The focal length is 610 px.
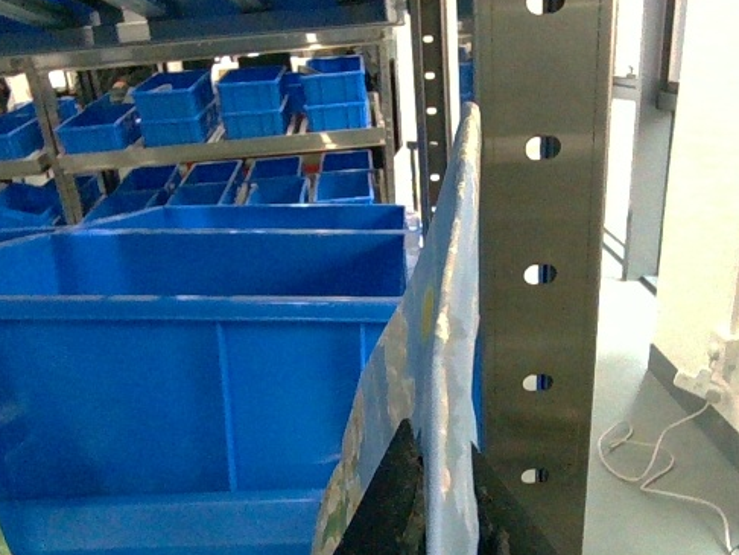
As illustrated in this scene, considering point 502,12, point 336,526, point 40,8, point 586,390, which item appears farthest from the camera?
point 40,8

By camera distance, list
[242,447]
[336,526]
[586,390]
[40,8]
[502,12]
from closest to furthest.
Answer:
[336,526] < [502,12] < [586,390] < [242,447] < [40,8]

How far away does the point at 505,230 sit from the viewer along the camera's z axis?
0.765 ft

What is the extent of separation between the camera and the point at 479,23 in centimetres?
20.9

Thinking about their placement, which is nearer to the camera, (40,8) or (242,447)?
(242,447)

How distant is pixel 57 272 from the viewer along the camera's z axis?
76.5 cm

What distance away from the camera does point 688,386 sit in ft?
5.109

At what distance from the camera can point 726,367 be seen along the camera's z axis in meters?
1.443

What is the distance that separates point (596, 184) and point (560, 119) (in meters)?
0.029

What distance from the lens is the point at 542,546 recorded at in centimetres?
6.9

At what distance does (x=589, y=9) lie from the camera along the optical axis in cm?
20.6

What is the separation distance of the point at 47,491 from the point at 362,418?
0.387 metres

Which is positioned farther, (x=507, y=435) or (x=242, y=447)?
(x=242, y=447)

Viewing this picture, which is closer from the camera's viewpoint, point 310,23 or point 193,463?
point 193,463

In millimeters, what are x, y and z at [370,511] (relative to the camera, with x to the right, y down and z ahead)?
(0, 29, 73)

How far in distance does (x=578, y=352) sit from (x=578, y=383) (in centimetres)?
1.5

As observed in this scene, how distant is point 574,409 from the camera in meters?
0.260

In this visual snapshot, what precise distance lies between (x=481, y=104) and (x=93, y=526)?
0.401 m

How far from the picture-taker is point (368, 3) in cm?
88.2

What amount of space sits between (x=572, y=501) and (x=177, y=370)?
0.270 meters

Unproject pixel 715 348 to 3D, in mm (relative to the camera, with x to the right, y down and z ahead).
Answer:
(841, 174, 1463)

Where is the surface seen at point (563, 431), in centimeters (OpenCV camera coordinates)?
(8.5, 6.7, 26.4)
